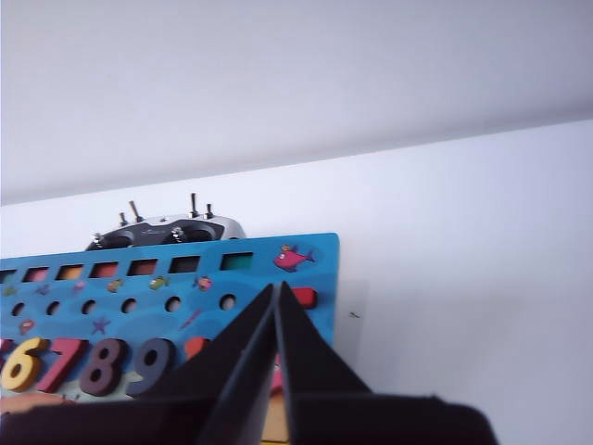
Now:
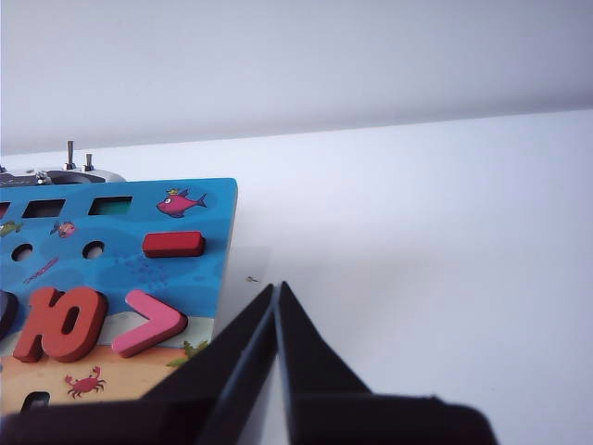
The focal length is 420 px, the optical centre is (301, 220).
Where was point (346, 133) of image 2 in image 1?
[434, 149]
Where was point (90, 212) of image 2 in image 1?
[221, 268]
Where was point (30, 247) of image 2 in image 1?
[178, 300]
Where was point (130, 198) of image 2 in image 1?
[251, 254]
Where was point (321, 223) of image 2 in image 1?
[414, 255]
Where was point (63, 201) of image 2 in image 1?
[198, 257]
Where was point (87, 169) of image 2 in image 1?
[208, 216]
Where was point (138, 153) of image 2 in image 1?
[240, 182]
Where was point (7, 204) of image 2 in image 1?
[155, 260]
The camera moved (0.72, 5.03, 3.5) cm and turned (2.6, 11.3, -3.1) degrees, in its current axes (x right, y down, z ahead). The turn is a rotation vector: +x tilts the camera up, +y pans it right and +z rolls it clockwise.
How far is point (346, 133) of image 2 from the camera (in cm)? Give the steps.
In image 1: (434, 149)
Lens distortion: small
Corrected for the turn = (434, 149) rotated by (-2.6, -11.3, 3.1) degrees = (350, 176)
Disparity in y = 176 − 133 = 43 px
Pixels from centre = 176 − 220 = -44 px
Depth = (focal length × move down − pixels from centre × move ahead) ÷ disparity = (420 × 5.03 − (-44) × 3.5) ÷ 43 = (2112.6 − (-154)) ÷ 43 = 2266.6 ÷ 43 = 52.7 cm
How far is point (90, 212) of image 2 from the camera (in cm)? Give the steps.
In image 1: (221, 268)
Lens distortion: small
Corrected for the turn = (221, 268) rotated by (-2.6, -11.3, 3.1) degrees = (127, 284)
Disparity in y = 284 − 212 = 72 px
Pixels from centre = 284 − 220 = 64 px
Depth = (focal length × move down − pixels from centre × move ahead) ÷ disparity = (420 × 5.03 − 64 × 3.5) ÷ 72 = (2112.6 − 224) ÷ 72 = 1888.6 ÷ 72 = 26.2 cm
